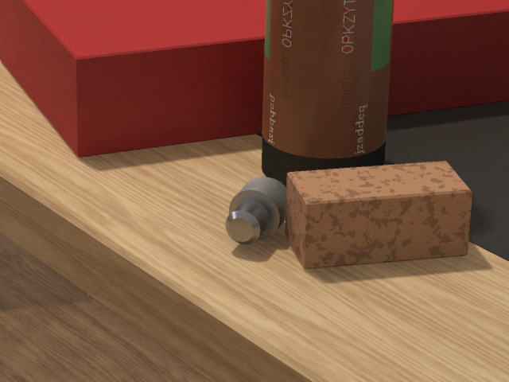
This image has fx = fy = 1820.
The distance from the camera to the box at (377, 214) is sixty-six centimetres.
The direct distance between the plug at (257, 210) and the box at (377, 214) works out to four centimetres.
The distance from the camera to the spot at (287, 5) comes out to seventy centimetres.
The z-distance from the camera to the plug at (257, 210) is sixty-seven centimetres.
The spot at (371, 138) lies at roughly seventy-two centimetres from the camera.
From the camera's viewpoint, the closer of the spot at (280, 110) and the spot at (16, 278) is the spot at (280, 110).
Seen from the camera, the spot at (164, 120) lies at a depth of seventy-six centimetres.
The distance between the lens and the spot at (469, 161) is seventy-five centimetres.
